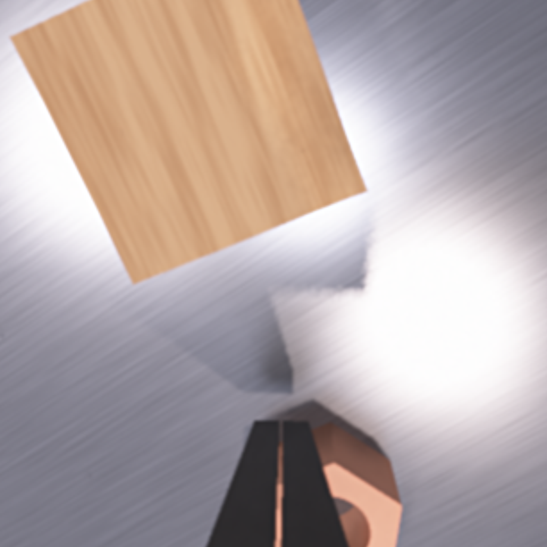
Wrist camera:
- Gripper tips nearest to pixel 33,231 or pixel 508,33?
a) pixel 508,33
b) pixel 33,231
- b
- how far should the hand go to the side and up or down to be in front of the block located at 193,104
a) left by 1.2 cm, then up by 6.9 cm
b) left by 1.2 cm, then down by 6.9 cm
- a
